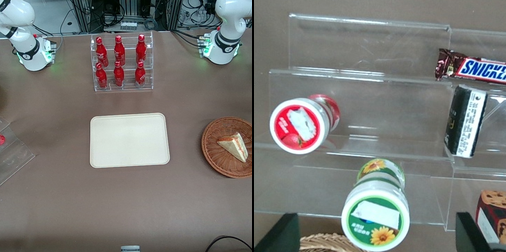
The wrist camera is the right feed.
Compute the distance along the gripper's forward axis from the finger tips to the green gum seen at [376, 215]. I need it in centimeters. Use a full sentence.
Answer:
For the fingertips to be even with the green gum seen at [376, 215], the arm must advance 5.0 cm.
